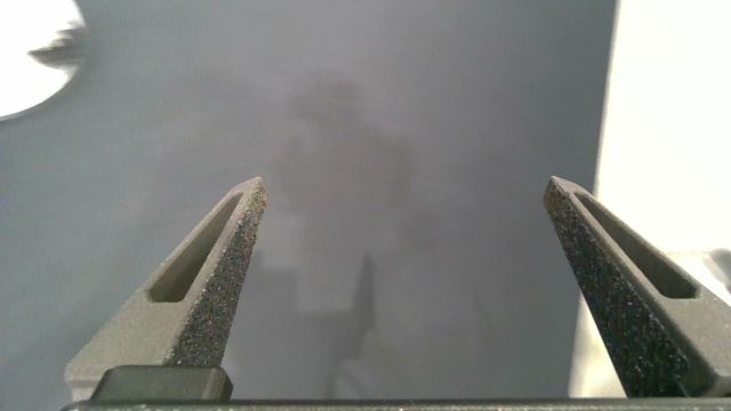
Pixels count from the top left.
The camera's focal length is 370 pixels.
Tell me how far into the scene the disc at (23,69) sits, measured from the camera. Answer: 28.2 cm
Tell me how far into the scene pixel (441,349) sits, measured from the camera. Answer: 35.5 cm
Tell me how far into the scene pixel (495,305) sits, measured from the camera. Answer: 37.7 cm
